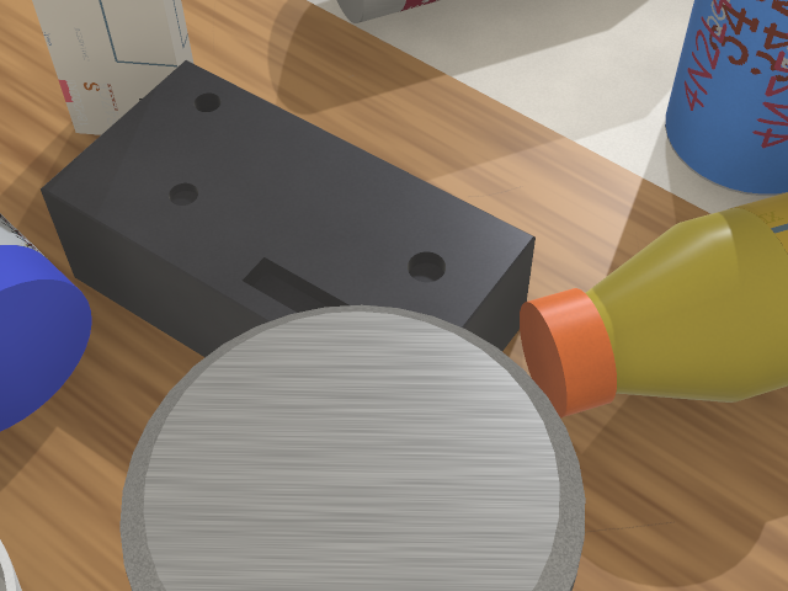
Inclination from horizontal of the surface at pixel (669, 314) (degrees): 30
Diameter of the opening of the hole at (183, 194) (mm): 8
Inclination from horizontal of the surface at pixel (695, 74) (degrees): 90
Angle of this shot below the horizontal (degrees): 54
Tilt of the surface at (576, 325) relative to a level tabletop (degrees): 7
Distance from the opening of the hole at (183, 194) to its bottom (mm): 3
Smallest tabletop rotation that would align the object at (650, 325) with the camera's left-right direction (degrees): 18
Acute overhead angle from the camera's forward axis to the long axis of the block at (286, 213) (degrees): 55
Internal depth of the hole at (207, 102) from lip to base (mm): 6
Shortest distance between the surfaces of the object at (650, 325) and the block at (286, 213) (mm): 4
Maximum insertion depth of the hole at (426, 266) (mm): 5
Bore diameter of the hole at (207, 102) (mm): 7
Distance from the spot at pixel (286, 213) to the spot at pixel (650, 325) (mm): 95
